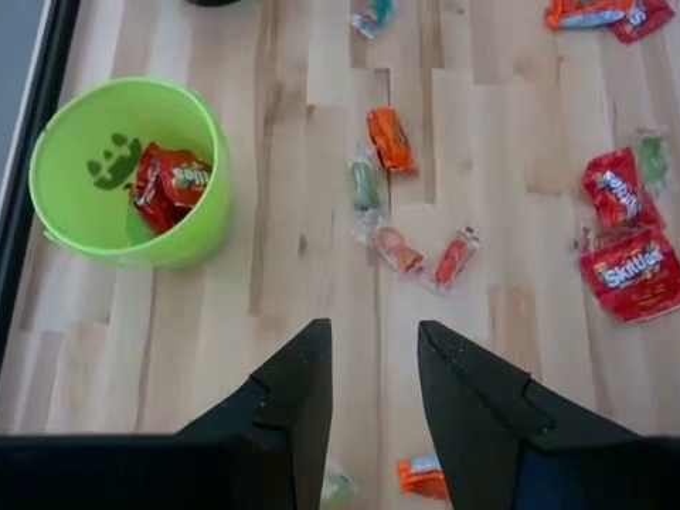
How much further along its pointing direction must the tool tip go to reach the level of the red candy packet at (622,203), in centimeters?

31.7

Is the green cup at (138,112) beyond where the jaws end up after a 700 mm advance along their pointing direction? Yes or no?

No.

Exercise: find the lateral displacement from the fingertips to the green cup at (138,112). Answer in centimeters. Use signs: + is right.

-18.1

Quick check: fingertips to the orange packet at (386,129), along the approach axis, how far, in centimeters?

37.1

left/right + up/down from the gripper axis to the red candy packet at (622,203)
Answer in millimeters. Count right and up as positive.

253, -39

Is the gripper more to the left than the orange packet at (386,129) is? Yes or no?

Yes.

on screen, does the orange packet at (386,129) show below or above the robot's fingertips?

Above.

